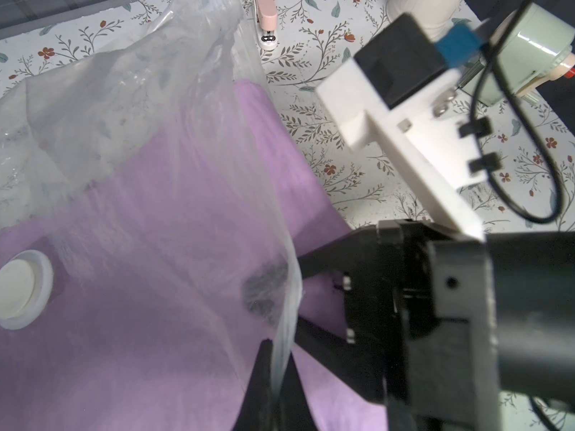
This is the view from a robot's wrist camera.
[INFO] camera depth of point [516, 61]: 11.5 inches
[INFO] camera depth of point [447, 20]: 14.1 inches
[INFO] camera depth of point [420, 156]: 3.9 inches
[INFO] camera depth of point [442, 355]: 2.6 inches
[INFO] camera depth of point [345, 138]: 4.5 inches
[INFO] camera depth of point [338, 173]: 11.8 inches
